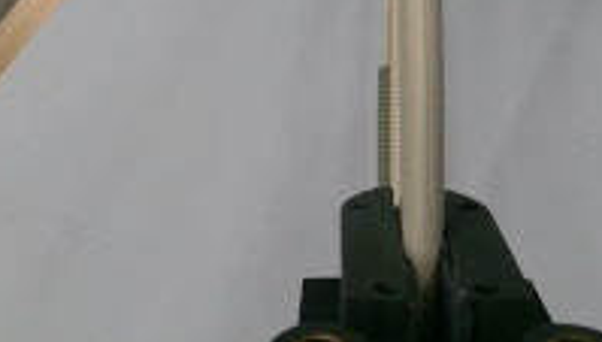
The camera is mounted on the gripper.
(1) Let me know the depth of point (288, 143). [inches]
Solution: about 11in
(2) how far between point (34, 228) and point (28, 125)
[inches]
Solution: about 3in
(3) If I'm looking through this camera, how far away is point (585, 98), in inches?
Solution: about 9in
(4) Is the distance from the camera to point (585, 7) greater than the distance to point (34, 228)?
Solution: no
(5) Could you work out the distance between point (585, 98) and point (186, 119), in inches?
Solution: about 7in
(6) Out of point (291, 310) and point (186, 119), which one is the farther away?
Solution: point (186, 119)
